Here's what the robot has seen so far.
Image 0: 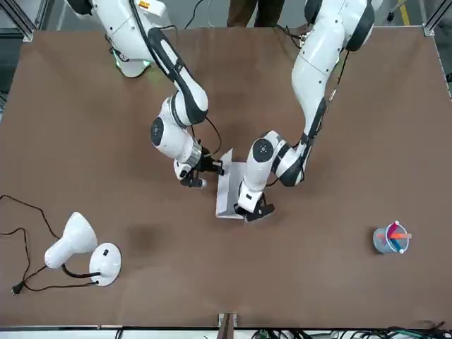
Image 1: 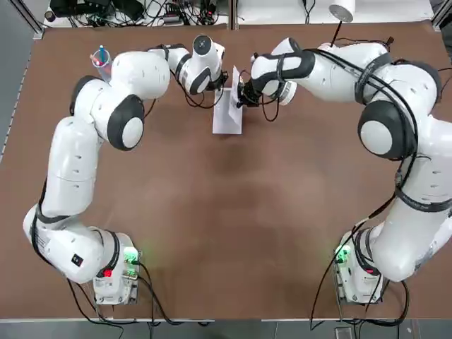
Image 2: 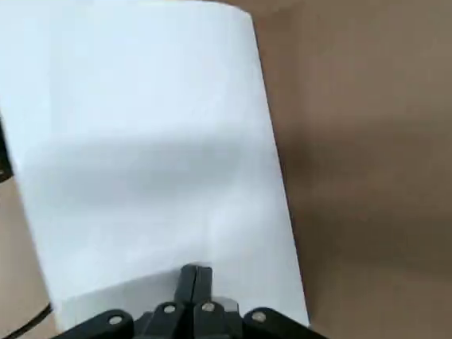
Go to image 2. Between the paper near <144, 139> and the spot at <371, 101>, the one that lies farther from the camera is the spot at <371, 101>.
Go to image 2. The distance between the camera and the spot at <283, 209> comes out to 201 mm.
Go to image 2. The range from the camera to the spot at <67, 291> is 127 mm.
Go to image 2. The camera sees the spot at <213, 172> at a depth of 165 mm.
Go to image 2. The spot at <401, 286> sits 179 mm from the camera.
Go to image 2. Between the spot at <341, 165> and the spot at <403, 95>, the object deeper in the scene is the spot at <341, 165>.
